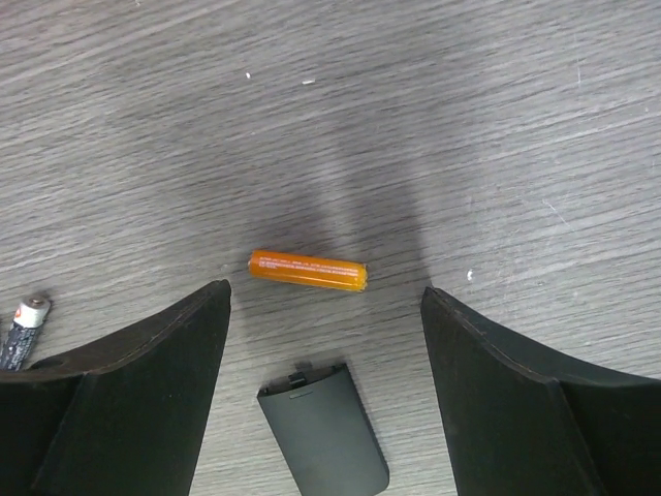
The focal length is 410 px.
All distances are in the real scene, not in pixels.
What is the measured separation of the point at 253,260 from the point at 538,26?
0.124m

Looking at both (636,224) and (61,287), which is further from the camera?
(61,287)

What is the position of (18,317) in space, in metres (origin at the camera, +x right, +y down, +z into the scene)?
(-0.123, 0.027, 0.157)

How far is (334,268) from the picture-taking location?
0.144m

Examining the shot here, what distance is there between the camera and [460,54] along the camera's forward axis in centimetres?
13.5

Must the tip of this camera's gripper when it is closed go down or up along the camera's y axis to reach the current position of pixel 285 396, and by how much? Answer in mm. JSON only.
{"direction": "down", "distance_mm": 40}

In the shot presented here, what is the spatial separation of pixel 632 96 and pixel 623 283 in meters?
0.065

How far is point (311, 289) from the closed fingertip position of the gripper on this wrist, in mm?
8

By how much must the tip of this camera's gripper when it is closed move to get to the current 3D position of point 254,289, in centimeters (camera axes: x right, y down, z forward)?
(-2.7, -0.2, 0.7)

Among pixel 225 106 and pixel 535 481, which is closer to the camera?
pixel 535 481

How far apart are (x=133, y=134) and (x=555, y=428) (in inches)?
6.11

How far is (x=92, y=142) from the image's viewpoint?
151 millimetres

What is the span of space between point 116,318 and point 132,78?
0.093 meters

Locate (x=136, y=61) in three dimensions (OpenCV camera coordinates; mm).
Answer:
(-70, -67, 144)

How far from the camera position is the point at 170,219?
0.154 m

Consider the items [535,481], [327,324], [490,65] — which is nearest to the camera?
[535,481]

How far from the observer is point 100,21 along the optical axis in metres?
0.142

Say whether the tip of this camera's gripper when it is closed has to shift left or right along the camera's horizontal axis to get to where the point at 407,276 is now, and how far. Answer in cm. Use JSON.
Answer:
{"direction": "right", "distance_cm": 3.1}

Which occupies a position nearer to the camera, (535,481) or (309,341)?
(535,481)

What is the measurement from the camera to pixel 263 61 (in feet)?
0.461

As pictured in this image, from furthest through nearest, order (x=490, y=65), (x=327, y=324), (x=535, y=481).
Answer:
(x=327, y=324) > (x=490, y=65) > (x=535, y=481)

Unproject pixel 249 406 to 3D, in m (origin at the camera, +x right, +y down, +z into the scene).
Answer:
(-0.034, 0.066, 0.166)

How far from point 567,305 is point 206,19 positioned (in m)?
0.165

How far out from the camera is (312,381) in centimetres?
15.7

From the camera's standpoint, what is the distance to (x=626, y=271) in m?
0.144

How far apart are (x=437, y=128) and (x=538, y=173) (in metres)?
0.039

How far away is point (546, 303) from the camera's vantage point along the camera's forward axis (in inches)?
5.85
